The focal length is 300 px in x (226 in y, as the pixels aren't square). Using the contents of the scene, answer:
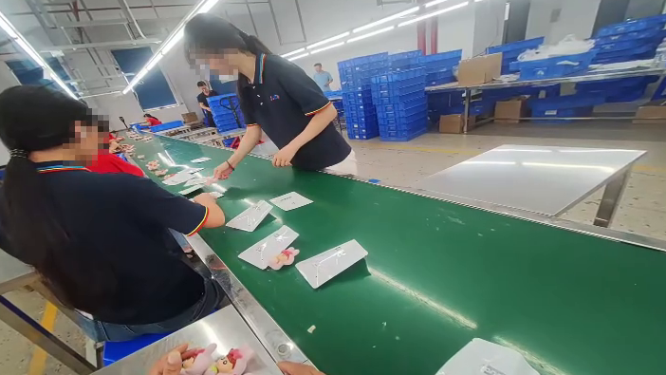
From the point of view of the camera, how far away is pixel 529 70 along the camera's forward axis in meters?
3.160

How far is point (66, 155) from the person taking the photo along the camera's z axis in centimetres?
60.2

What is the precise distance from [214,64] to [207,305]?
41.86 inches

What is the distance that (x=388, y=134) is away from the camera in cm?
411.9

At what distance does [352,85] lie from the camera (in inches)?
152.95

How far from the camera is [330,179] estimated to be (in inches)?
50.77

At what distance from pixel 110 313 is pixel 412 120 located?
4013 mm

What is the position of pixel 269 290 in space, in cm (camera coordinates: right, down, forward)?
(-12.8, 27.3, 56.5)

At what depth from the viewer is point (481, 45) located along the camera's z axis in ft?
18.364

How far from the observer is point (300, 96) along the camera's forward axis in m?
1.072

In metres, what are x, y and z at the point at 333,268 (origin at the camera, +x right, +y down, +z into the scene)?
(-0.001, 0.216, 0.594)

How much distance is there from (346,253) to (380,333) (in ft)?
0.664

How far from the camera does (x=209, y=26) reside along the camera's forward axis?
1.004m

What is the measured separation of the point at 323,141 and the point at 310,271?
782mm

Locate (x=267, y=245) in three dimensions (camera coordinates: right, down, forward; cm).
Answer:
(-16.2, 18.8, 70.2)

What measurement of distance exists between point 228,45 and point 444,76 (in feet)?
12.107

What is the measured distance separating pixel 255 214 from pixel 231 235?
11.2cm

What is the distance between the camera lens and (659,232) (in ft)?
5.920
